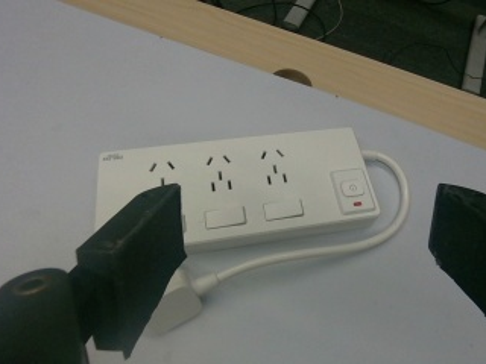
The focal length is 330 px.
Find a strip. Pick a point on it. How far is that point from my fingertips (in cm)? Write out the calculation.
Where the fingertips would meet: at (302, 200), depth ~ 11.2 cm
Strip: at (239, 193), depth ~ 25.5 cm
Ahead = object depth - fingertip depth = 25.5 - 11.2 = 14.3 cm
Right of the fingertips ~ -3.7 cm
Down from the fingertips ~ 0.3 cm
Straight-line distance = sqrt(ahead**2 + right**2 + down**2) = sqrt(14.3**2 + (-3.7)**2 + 0.3**2) = 14.8 cm
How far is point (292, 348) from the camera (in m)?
0.232
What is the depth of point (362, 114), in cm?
33.2
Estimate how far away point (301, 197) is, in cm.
25.7
